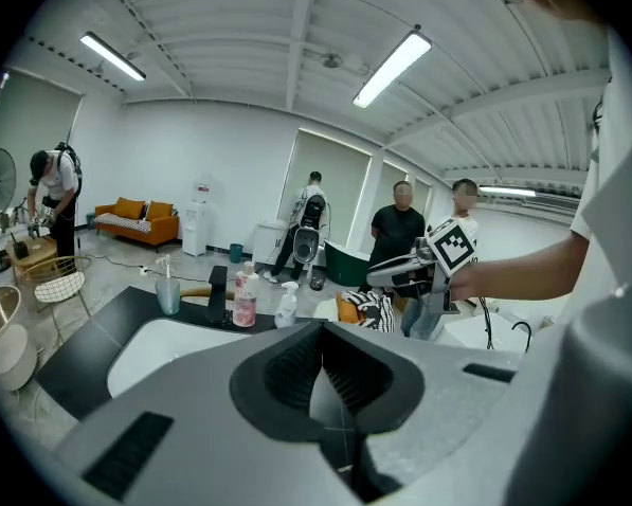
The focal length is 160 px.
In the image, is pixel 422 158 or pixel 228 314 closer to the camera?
pixel 228 314

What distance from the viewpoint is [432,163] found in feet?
9.135

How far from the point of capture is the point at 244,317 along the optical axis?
17.93 inches

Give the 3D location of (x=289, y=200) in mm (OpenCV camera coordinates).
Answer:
(-489, -964, 2820)

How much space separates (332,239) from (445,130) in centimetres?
280.7

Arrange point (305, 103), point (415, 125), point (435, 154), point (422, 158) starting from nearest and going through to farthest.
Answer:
1. point (415, 125)
2. point (305, 103)
3. point (435, 154)
4. point (422, 158)

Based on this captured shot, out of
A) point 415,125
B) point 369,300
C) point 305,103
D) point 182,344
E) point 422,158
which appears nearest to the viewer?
point 182,344

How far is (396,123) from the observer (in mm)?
1973

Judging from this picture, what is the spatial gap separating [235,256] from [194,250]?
2.311 ft

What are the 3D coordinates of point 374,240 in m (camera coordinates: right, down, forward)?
(1.292, -0.265, 3.412)

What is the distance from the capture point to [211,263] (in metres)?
2.247

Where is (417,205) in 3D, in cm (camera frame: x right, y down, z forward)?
(247.3, -112.6, 339.5)

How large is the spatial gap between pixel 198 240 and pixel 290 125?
2561 millimetres

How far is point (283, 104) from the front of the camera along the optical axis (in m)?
2.002

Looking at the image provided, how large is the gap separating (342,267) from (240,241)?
186.4cm

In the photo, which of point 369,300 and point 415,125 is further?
point 415,125

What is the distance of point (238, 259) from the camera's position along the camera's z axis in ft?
8.222

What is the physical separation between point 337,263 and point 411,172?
9.030ft

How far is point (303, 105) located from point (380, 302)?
3098 mm

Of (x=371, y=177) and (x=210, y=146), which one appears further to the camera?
(x=371, y=177)

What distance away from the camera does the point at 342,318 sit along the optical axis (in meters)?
1.393

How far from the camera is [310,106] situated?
6.803ft

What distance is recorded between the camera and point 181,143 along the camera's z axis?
1.971 m
